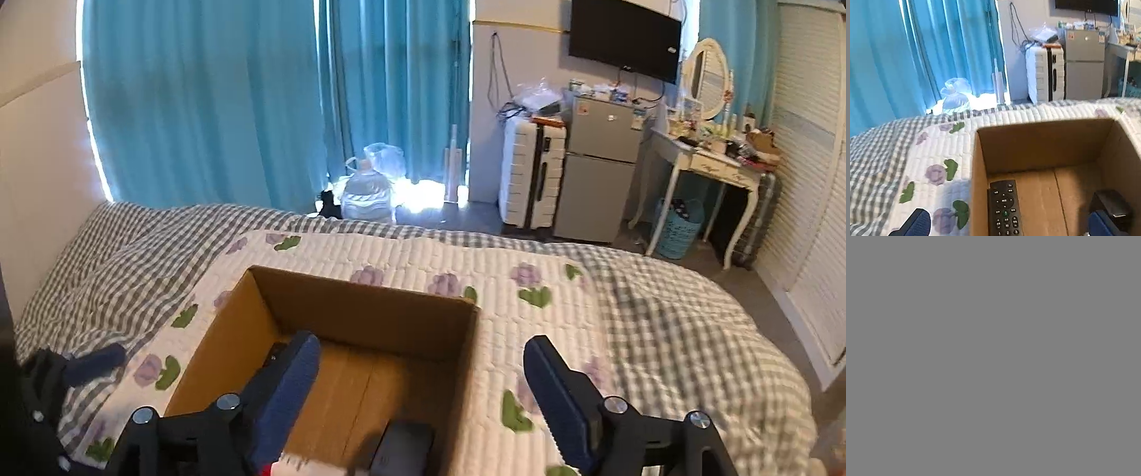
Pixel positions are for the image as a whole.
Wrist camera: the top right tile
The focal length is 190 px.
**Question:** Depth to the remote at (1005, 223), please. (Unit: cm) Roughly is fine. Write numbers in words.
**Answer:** twenty-four centimetres

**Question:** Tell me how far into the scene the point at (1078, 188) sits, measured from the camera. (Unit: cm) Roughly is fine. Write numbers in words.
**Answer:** twenty-nine centimetres

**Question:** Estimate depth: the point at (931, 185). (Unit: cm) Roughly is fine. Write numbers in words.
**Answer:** thirty-one centimetres

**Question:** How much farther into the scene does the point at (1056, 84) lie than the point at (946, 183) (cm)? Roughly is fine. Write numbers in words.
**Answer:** one hundred thirty-six centimetres

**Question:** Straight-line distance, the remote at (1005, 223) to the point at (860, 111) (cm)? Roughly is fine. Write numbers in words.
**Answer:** one hundred twenty-two centimetres

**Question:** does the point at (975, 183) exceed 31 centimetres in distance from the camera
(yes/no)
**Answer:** no

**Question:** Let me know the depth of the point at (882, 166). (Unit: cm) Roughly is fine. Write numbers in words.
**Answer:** thirty-five centimetres

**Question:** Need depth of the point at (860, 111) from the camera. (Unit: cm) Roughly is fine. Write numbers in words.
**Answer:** one hundred three centimetres

